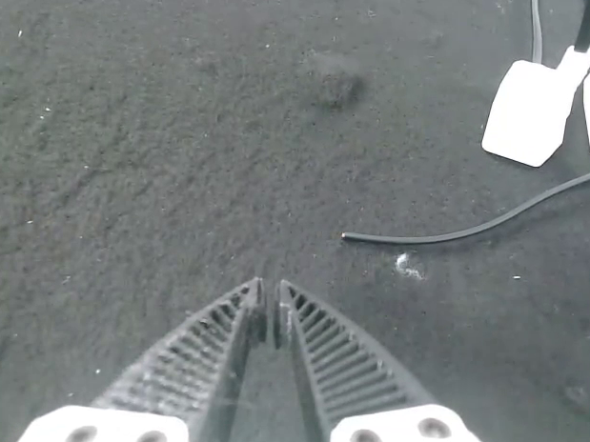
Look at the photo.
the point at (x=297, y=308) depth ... 5.0 in
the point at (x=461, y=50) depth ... 9.0 in
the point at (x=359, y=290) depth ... 7.0 in
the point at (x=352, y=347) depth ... 4.1 in
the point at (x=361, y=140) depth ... 8.2 in
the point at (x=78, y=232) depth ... 7.5 in
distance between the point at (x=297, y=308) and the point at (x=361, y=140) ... 4.2 in
